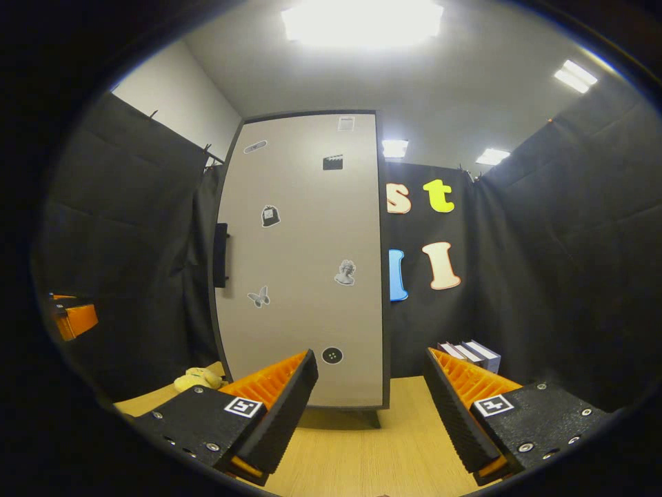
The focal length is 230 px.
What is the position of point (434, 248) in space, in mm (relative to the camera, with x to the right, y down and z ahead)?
(598, -4, 1161)

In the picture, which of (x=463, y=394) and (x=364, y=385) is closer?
(x=463, y=394)

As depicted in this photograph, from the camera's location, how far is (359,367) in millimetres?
380

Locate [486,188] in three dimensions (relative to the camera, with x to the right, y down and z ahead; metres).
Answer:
(0.821, -0.381, 0.918)

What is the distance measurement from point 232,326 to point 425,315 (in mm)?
1007

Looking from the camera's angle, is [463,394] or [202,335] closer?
[463,394]

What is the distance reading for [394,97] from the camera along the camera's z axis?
1.762 m

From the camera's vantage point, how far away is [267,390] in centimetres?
9.4

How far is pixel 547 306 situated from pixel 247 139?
1.156 metres

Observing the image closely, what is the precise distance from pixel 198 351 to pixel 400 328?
1.260 m

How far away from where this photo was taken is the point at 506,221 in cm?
76.1

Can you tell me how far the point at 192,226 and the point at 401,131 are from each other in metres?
2.514

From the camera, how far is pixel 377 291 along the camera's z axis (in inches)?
15.77

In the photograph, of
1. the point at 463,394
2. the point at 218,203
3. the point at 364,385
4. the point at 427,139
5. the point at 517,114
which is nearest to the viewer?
the point at 463,394

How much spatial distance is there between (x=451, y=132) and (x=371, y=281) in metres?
2.760

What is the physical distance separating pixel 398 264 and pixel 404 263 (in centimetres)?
4.0

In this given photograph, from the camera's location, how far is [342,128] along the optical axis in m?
0.460

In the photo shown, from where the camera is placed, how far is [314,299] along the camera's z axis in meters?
0.410

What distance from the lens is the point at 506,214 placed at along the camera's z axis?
2.496ft

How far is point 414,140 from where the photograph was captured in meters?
2.371

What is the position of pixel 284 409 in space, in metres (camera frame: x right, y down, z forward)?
(-0.029, 0.091, 0.080)

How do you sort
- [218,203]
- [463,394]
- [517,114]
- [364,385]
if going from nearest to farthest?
[463,394] < [364,385] < [218,203] < [517,114]
